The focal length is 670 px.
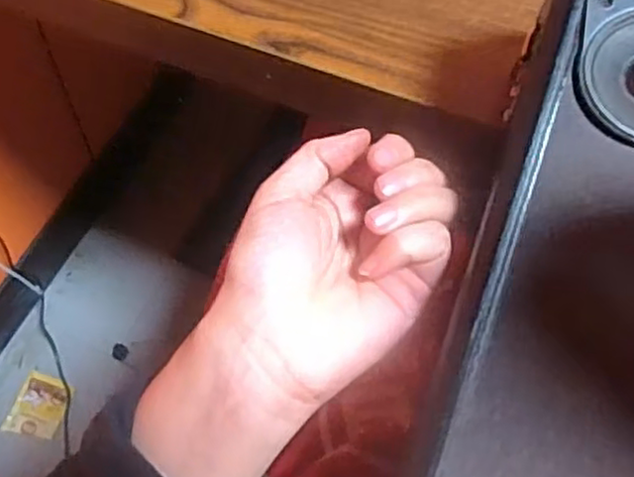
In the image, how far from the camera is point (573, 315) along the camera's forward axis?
0.232 meters

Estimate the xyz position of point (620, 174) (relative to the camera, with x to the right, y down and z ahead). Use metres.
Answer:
(0.099, -0.023, 0.236)

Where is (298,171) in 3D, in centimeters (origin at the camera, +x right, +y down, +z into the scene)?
(-0.8, -2.7, 26.1)

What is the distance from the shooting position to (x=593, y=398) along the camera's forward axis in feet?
0.750

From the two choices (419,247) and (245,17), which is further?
(245,17)

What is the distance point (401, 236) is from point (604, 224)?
0.214 feet

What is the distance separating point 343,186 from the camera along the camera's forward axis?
0.280 meters

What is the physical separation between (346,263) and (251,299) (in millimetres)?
46

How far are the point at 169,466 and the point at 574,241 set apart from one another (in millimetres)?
166

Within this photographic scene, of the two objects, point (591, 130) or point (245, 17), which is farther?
point (245, 17)

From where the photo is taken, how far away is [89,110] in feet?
3.289

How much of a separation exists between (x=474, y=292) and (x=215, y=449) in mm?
108

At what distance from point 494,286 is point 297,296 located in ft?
0.216

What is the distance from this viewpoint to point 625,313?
231 millimetres

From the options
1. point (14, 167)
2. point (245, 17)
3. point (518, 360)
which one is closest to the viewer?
point (518, 360)

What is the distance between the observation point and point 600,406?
0.228m

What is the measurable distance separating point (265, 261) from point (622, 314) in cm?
11.6

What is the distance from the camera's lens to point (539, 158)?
0.781 feet

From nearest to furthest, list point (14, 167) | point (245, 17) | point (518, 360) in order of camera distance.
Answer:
point (518, 360)
point (245, 17)
point (14, 167)

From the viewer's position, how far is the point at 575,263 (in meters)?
0.234

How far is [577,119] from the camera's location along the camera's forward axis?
0.241 metres

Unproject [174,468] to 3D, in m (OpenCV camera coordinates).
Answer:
(-0.055, 0.086, 0.256)
